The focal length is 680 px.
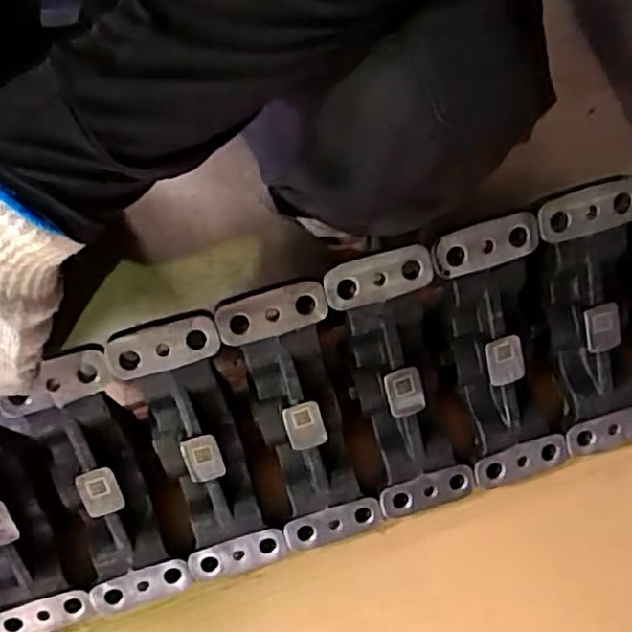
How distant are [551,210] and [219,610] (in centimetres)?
44.1

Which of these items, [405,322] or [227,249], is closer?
[405,322]

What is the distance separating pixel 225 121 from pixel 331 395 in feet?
0.972

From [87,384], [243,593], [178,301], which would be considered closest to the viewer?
[87,384]

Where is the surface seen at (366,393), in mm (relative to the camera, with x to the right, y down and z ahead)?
(40, 64, 555)

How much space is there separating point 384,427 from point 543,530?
0.191 meters

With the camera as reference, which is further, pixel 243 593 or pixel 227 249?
pixel 227 249

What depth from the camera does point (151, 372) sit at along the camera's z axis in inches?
19.71

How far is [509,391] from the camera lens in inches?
22.28

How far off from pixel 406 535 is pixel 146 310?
36.2cm

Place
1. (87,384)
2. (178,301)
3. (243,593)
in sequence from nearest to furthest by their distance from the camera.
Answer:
(87,384) → (243,593) → (178,301)

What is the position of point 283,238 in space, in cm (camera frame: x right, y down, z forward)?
(-3.8, -8.5, 76.9)

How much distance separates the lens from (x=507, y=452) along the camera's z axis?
0.584m

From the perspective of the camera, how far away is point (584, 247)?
0.543 m

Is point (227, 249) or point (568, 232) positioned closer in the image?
point (568, 232)

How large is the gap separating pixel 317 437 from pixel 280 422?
0.034 metres

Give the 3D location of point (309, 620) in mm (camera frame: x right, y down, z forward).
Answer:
(-7, 273, 600)

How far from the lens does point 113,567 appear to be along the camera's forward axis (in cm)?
54.3

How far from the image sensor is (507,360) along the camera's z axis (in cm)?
55.0

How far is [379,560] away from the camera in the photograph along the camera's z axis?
0.617 m

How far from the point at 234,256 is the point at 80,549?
0.359 meters

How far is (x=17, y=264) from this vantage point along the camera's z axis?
11.07 inches

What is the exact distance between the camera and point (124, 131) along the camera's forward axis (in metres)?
0.267
